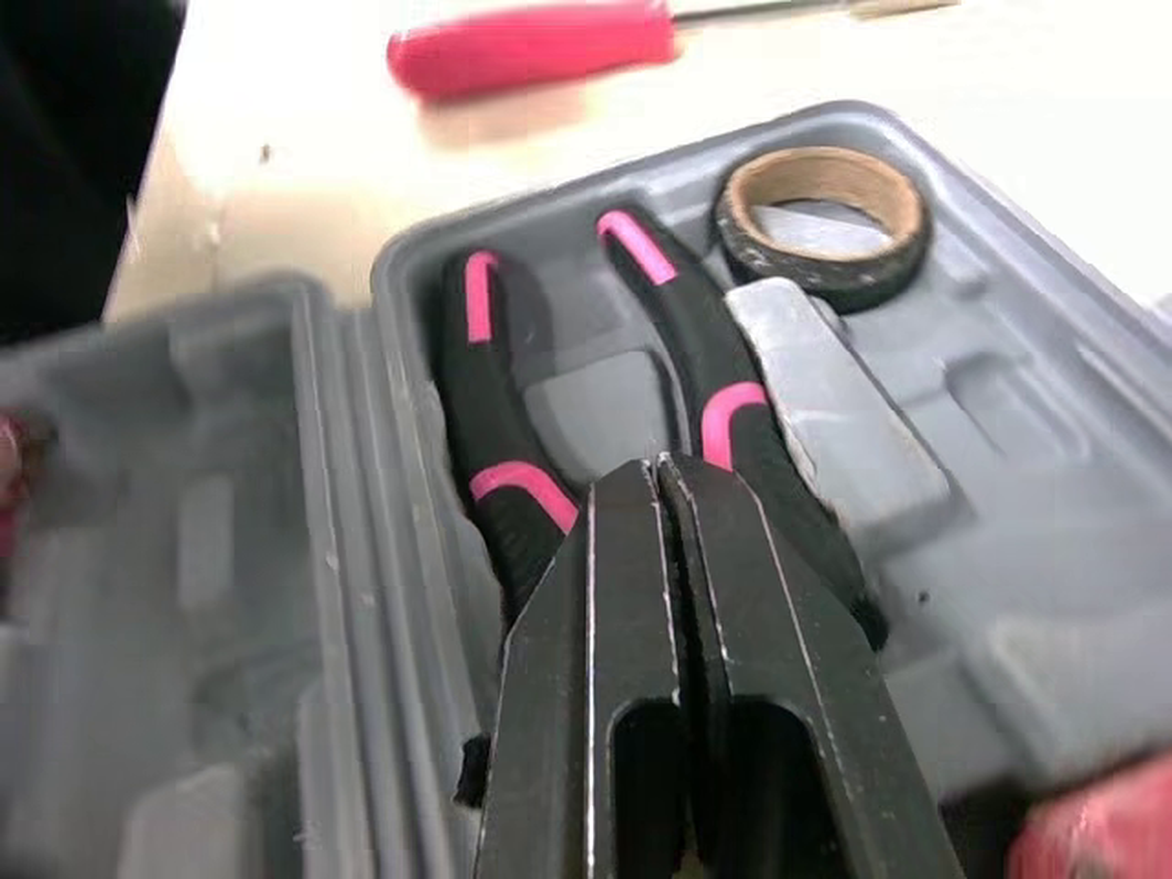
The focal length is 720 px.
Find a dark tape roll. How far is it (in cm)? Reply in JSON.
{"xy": [852, 178], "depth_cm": 14.8}
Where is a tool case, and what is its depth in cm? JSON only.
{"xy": [249, 632], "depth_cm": 11.3}
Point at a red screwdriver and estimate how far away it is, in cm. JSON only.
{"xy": [499, 50], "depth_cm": 21.4}
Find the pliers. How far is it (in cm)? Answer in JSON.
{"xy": [522, 502], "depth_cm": 11.3}
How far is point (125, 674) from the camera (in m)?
0.113
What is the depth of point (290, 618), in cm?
11.4
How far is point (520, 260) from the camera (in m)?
0.152
